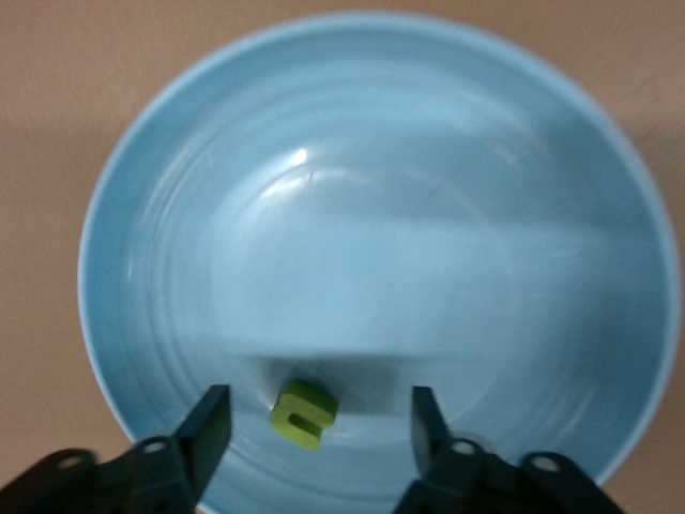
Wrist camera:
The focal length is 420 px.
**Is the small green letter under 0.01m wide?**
no

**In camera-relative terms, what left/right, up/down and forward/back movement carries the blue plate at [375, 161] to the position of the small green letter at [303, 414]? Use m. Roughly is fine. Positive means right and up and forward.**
[-0.03, -0.10, 0.02]

